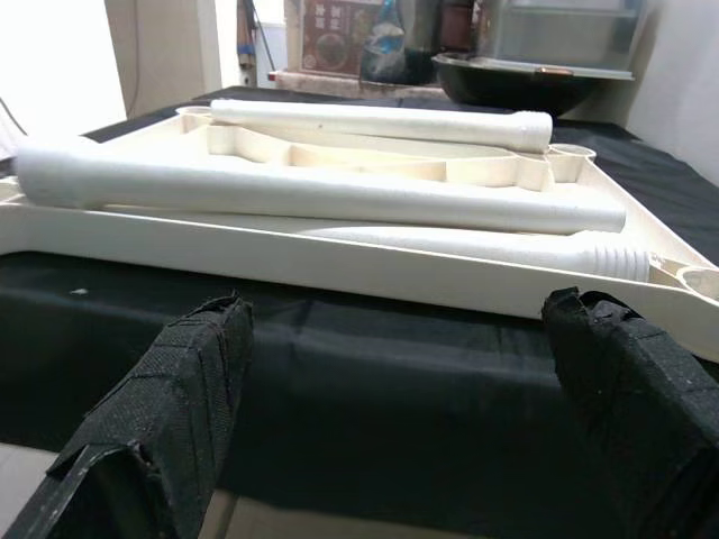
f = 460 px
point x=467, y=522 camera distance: 24.2 cm.
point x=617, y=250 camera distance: 25.6 cm.
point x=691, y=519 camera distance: 6.3 cm.
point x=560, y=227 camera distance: 27.7 cm.
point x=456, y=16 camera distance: 117.4 cm.
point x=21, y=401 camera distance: 27.1 cm.
